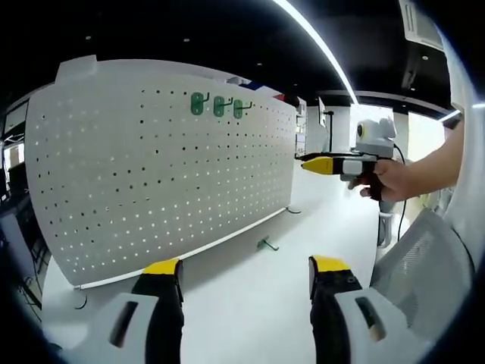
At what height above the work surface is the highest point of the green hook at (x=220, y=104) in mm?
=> 332 mm
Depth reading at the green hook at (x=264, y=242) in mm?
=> 379 mm
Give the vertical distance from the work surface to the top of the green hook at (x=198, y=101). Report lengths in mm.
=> 334 mm
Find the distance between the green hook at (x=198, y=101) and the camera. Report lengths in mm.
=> 262 mm
